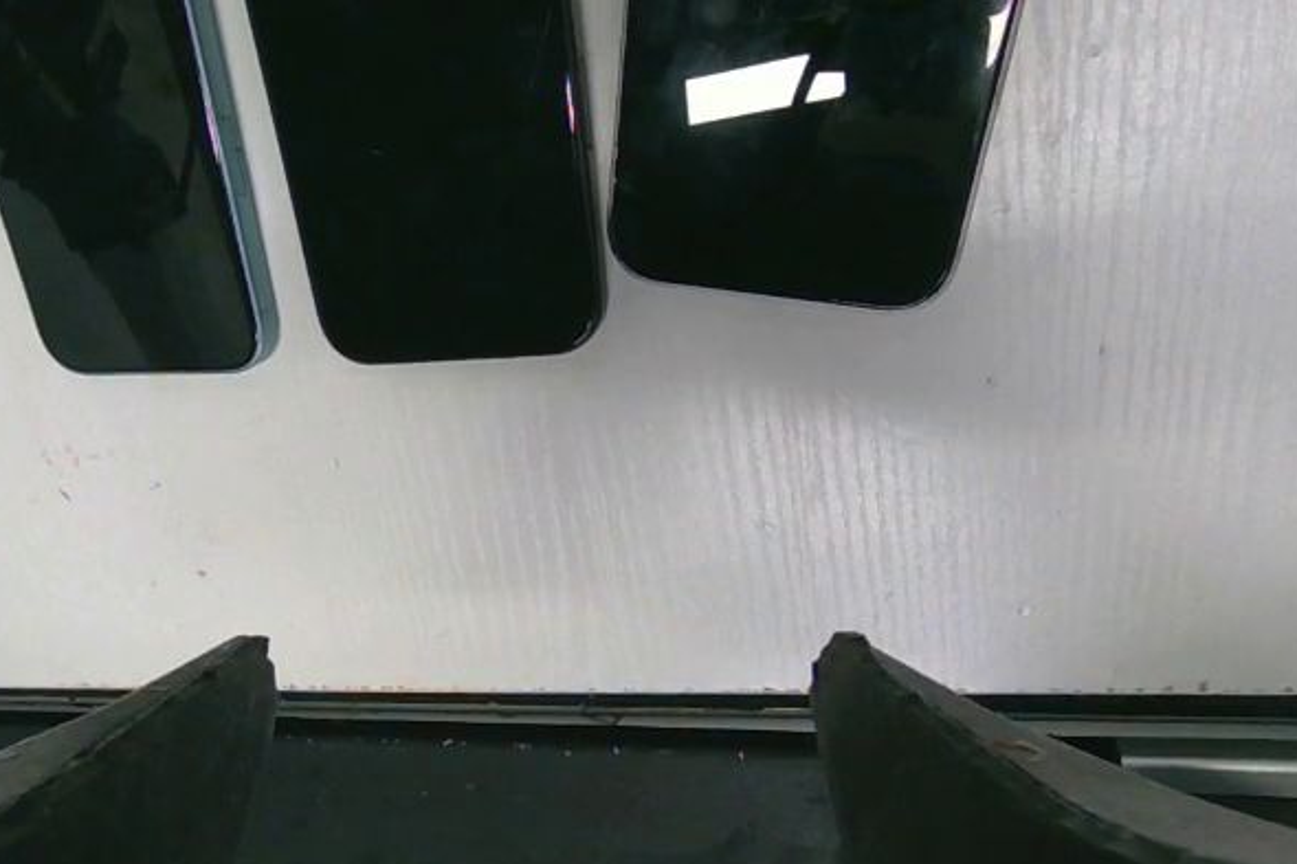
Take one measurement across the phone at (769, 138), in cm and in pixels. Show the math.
Physical span ~ 7.0 cm
Edges: (617, 125), (979, 157)
Span in pixels = sqrt((979 - 617)**2 + (157 - 125)**2) = 363 px
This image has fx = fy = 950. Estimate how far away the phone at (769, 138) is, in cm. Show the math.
Distance from the camera = focal length * physical span / span in pixels = 950 * 7.0 / 363 = 18.3 cm
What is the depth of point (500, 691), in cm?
27.4
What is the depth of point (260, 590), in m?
0.283
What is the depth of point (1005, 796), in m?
0.085
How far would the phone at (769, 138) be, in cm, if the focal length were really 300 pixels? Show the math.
Distance from the camera = focal length * physical span / span in pixels = 300 * 7.0 / 363 = 5.8 cm
